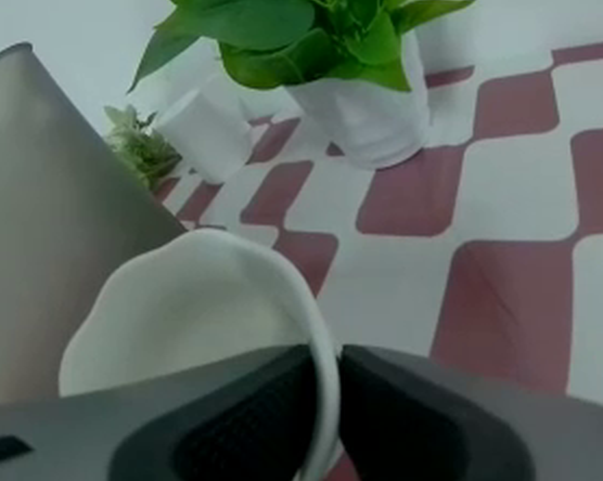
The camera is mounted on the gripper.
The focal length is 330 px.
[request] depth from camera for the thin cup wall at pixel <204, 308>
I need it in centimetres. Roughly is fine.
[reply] 14 cm
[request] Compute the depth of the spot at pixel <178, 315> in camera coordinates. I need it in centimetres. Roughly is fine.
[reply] 15 cm
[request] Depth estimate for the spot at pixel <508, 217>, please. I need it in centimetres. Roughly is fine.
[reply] 16 cm
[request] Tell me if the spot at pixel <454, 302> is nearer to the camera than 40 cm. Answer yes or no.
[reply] Yes
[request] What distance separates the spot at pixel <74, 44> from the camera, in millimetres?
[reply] 530 mm
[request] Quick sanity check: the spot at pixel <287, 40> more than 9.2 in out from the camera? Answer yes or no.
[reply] No
